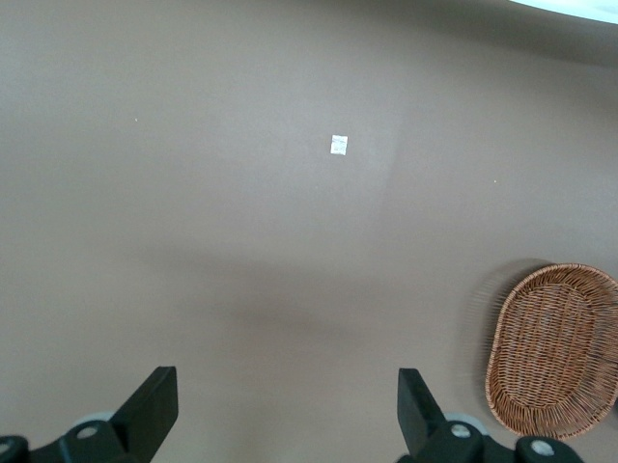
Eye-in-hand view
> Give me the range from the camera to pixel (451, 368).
Approximately 63.7 cm.
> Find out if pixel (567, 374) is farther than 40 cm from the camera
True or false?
True.
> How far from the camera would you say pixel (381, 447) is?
Approximately 65.0 cm.
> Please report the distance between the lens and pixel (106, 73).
Approximately 55.9 cm.
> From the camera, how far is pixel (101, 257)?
Approximately 59.6 cm.
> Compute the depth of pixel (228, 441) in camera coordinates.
Approximately 63.9 cm.
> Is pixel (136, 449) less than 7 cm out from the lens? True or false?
False.
